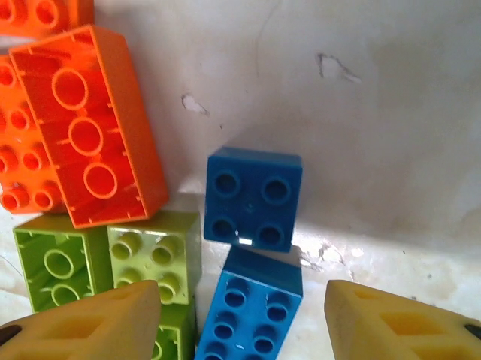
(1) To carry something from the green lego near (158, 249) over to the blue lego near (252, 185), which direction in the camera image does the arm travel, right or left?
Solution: right
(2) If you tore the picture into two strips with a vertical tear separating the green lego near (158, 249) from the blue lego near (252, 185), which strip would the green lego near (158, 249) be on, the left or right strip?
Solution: left
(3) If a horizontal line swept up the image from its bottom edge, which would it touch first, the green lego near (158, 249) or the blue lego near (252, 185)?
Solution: the green lego
